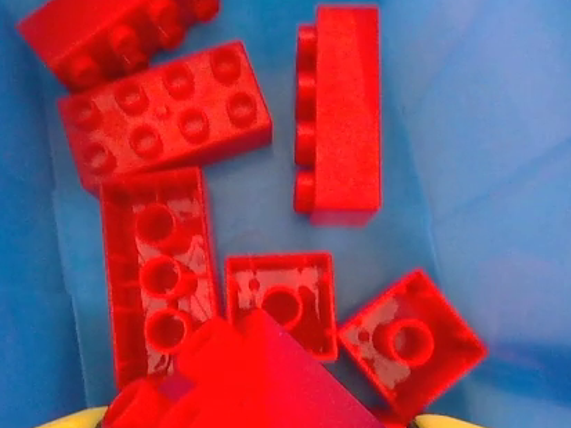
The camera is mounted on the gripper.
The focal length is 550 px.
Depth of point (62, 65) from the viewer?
The scene depth at point (62, 65) is 16.9 centimeters.
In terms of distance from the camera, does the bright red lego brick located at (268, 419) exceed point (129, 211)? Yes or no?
No.
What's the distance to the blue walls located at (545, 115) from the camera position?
Seen from the camera, the blue walls located at (545, 115) lie at a depth of 11.4 centimeters.
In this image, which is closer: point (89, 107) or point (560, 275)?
The nearer to the camera, of point (89, 107) and point (560, 275), is point (560, 275).
